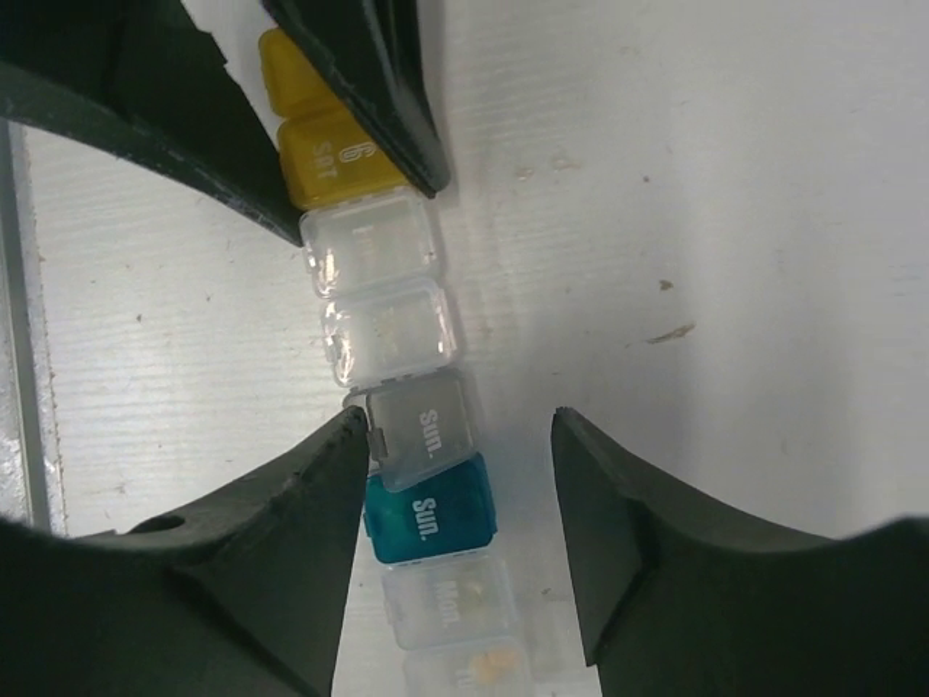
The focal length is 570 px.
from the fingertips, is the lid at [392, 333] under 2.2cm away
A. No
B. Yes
A

